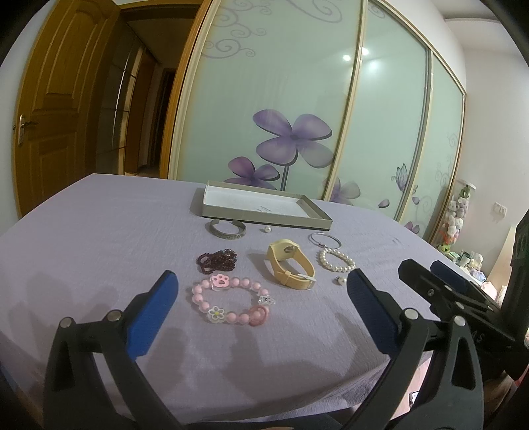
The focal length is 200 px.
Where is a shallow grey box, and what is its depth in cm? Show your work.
Location: (224, 200)
Opposite edges: (203, 198), (325, 213)
Size in pixels = sqrt((325 - 203)^2 + (213 - 198)^2) = 123 px
Actual size ≈ 31.0 cm
Distance = focal length * actual size / size in pixels = 200 * 31.0 / 123 = 50.4 cm
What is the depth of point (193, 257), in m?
0.269
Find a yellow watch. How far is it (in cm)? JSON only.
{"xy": [283, 250], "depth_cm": 29.7}
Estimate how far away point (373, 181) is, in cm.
121.2
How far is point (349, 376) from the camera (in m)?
0.138
